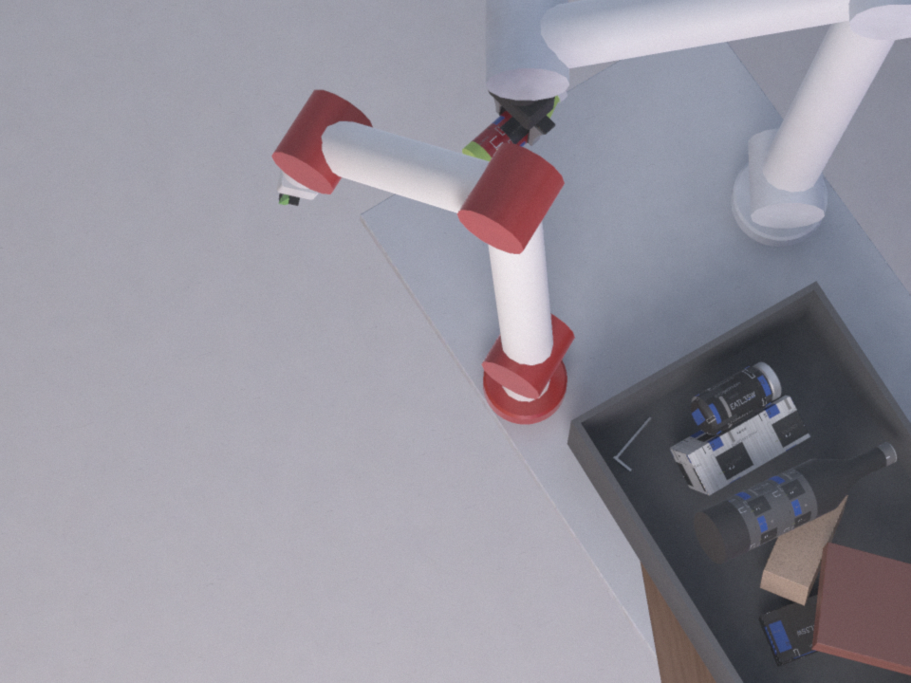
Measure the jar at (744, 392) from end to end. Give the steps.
Actual span ≈ 12.6 cm
Edge pixels: (696, 420), (775, 376)
Apparent span = √((775 - 696)² + (420 - 376)²) = 90 px
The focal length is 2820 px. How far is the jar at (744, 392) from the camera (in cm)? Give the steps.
Depth = focal length · actual span / apparent span = 2820 · 12.6 / 90 = 394.8 cm
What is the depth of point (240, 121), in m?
5.011
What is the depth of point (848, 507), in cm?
394.6
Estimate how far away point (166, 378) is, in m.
4.866
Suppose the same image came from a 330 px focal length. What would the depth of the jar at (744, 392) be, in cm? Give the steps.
Depth = focal length · actual span / apparent span = 330 · 12.6 / 90 = 46.2 cm
